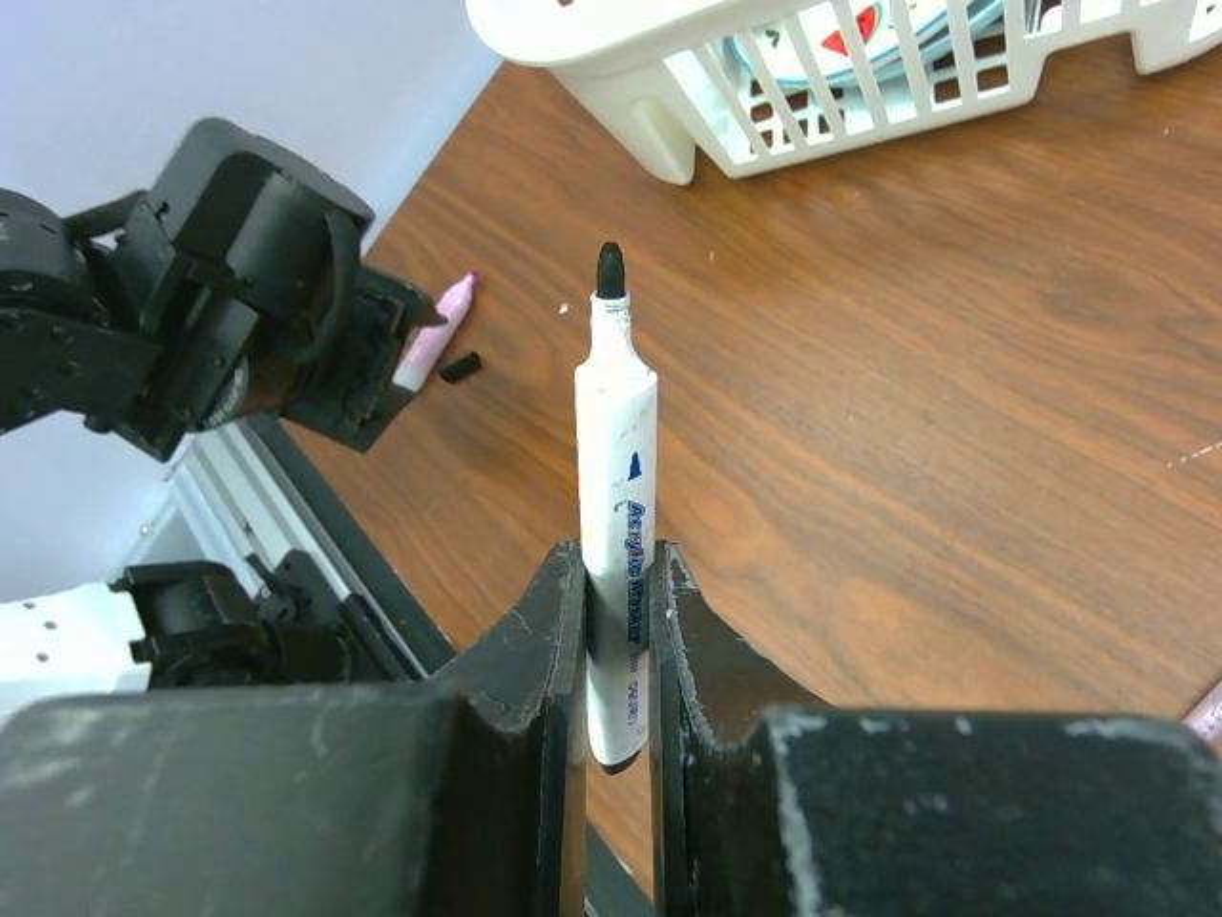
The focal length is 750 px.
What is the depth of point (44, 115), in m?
0.475
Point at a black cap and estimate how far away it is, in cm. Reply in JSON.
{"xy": [608, 287], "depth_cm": 10.7}
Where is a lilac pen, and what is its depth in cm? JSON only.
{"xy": [422, 354], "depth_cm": 55.2}
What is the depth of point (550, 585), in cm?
11.6
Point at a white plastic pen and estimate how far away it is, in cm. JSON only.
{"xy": [613, 383], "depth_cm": 11.3}
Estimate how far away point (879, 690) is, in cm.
35.6
